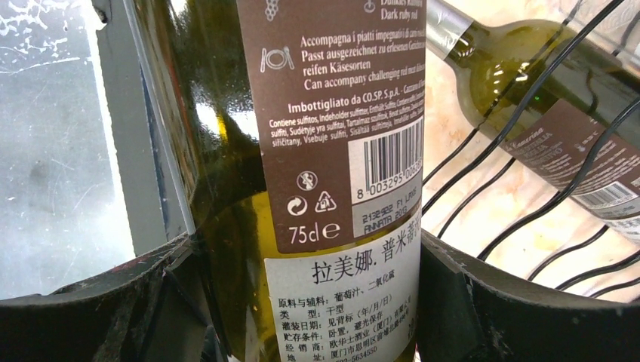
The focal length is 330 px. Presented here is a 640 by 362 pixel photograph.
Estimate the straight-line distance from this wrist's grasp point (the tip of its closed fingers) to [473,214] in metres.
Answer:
0.19

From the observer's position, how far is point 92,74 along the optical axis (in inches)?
14.12

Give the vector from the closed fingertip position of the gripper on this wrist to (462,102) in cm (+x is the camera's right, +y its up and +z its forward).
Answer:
(10.0, 7.5, 7.1)

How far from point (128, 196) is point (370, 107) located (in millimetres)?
387

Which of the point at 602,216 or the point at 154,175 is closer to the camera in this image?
the point at 602,216

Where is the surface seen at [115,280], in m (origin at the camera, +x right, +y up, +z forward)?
(-0.051, -0.024, 0.080)

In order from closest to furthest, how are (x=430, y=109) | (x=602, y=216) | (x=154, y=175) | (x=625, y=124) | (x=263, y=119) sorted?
(x=263, y=119)
(x=625, y=124)
(x=602, y=216)
(x=430, y=109)
(x=154, y=175)

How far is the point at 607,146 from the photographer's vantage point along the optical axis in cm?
17.3

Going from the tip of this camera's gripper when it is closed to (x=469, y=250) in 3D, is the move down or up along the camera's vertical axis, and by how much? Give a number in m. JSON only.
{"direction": "down", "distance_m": 0.038}

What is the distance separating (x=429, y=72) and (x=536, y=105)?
0.10 metres

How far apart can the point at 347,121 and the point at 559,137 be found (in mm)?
169

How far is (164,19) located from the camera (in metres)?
0.07

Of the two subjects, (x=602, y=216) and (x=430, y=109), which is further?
(x=430, y=109)

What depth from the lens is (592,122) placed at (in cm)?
17.2

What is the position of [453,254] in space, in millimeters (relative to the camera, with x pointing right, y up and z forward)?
(41, -22, 100)

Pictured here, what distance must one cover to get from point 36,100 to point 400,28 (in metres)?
0.48

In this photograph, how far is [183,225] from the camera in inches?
14.43

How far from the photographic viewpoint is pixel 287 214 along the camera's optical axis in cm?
7.4

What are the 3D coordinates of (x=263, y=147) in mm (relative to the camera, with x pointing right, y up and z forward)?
(-12, 8, 69)

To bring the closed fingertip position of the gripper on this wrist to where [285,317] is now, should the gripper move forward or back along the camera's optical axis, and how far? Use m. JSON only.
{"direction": "back", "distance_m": 0.065}

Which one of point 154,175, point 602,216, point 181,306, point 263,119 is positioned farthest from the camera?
point 154,175

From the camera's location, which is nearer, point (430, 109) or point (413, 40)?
point (413, 40)

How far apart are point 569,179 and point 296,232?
7.66 inches

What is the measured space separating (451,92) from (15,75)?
0.50m

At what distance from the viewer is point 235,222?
0.257 ft

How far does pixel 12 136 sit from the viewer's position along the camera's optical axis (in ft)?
1.36

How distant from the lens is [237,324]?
91 millimetres
